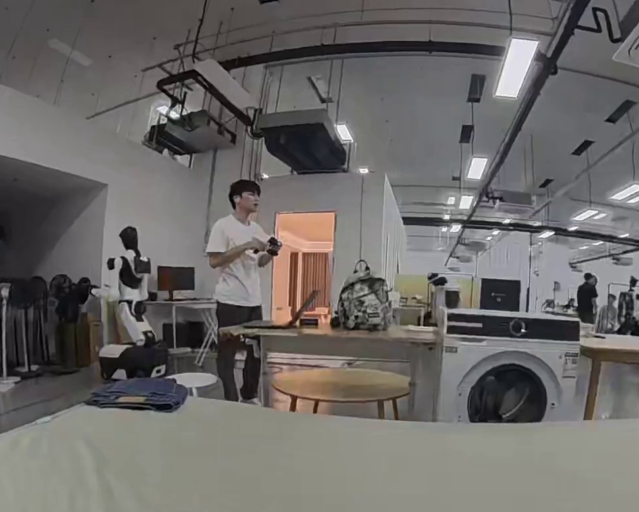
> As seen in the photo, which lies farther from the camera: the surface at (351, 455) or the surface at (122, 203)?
surface at (122, 203)
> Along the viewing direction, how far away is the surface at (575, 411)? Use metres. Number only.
1.22
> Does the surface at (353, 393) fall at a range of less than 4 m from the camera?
yep
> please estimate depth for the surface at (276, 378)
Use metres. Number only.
1.90
